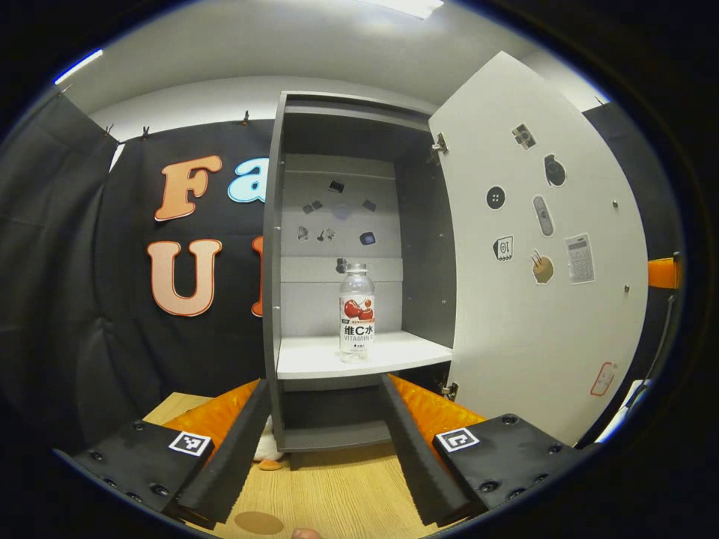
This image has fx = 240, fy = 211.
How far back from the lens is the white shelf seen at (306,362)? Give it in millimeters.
391
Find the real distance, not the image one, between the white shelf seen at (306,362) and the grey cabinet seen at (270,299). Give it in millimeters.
152
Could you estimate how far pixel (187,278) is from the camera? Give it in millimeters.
689
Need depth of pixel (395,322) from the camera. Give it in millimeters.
702
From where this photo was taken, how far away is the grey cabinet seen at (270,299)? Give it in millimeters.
343
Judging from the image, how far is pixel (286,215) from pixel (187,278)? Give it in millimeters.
454
